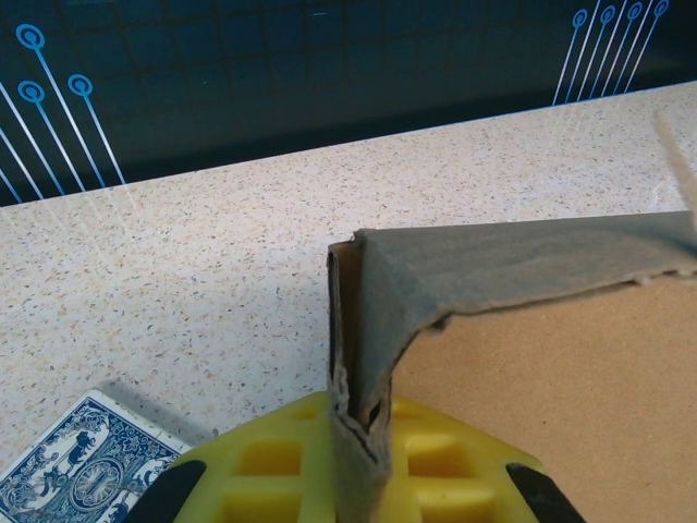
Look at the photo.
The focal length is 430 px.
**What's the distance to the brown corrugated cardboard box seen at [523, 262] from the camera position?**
8 centimeters.

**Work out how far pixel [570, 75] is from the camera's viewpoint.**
50 centimeters.

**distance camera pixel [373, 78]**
43 centimeters.

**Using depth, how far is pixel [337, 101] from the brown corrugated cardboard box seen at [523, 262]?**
39 centimeters.

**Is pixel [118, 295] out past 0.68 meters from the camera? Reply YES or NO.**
NO.

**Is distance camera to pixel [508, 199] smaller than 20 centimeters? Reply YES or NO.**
NO.

